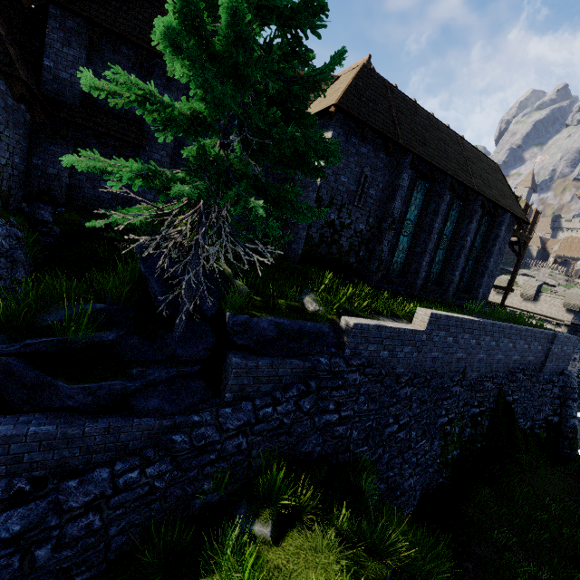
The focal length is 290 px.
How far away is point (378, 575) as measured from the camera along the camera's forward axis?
511 cm

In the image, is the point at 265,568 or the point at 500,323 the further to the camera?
the point at 500,323

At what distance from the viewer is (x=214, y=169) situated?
4965mm

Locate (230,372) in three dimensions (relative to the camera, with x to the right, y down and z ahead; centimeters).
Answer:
(-125, 173, 612)

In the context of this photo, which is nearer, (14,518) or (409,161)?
(14,518)

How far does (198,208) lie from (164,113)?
1.65 m

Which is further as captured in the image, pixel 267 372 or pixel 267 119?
pixel 267 372

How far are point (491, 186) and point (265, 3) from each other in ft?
55.3

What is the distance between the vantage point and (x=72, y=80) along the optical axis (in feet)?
30.2

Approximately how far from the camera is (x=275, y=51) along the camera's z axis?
5375 mm

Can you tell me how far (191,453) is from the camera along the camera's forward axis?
5785mm

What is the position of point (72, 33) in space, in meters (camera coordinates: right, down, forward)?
(-6.72, -7.89, 8.94)

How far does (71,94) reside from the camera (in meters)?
9.27

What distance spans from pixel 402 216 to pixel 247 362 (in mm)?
10631

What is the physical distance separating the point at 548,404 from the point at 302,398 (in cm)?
1554

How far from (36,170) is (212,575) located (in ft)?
38.9

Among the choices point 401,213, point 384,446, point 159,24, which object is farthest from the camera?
point 401,213

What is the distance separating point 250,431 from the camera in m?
6.33

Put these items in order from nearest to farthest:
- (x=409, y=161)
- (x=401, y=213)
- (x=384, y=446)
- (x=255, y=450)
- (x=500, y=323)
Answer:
(x=255, y=450) < (x=384, y=446) < (x=500, y=323) < (x=409, y=161) < (x=401, y=213)

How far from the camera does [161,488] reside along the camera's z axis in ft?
18.3

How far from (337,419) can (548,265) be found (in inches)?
3465

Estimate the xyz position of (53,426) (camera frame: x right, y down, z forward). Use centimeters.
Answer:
(-397, 228, 486)

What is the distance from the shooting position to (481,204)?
1551 cm
